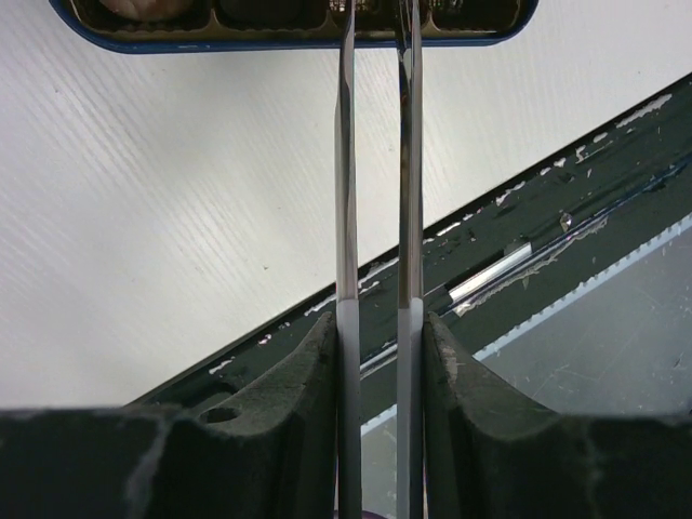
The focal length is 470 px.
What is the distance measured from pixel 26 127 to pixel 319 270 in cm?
15.8

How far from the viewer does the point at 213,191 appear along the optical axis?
25.1 centimetres

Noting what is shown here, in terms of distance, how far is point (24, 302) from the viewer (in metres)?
0.250

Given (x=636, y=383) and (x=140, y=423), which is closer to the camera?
(x=140, y=423)

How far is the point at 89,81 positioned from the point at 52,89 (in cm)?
1.5

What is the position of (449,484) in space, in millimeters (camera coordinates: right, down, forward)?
(17, 36, 74)

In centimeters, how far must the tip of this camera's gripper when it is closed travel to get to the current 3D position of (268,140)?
13.7

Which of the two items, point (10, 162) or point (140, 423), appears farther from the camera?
point (10, 162)

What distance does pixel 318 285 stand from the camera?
295 millimetres

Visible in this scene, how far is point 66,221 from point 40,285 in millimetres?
39

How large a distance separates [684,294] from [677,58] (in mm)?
226

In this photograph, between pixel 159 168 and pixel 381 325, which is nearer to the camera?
pixel 159 168

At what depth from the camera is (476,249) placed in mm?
315

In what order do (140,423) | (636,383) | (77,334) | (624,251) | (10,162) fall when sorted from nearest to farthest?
(140,423) < (10,162) < (77,334) < (624,251) < (636,383)

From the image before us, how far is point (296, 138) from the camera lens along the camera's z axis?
0.250 metres

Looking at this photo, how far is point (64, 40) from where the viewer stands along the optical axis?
205 mm

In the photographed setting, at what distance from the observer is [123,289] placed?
0.858 feet

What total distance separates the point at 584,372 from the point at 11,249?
0.436 m

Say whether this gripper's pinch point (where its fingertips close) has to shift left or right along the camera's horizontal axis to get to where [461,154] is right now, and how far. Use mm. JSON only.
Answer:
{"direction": "right", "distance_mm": 59}

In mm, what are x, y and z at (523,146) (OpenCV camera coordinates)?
(115, -73, 291)

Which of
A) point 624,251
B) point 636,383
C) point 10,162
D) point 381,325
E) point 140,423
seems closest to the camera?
point 140,423

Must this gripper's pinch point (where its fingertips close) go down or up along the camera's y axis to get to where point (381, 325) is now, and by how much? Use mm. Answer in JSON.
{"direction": "down", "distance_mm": 26}

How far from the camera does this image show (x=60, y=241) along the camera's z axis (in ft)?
0.793

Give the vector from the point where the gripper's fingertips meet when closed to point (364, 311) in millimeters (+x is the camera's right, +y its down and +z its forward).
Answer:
(2, 16, 164)

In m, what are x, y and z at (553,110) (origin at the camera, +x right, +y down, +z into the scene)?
(0.131, -0.094, 0.284)

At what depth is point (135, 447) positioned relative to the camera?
0.112ft

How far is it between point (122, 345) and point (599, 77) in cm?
33.2
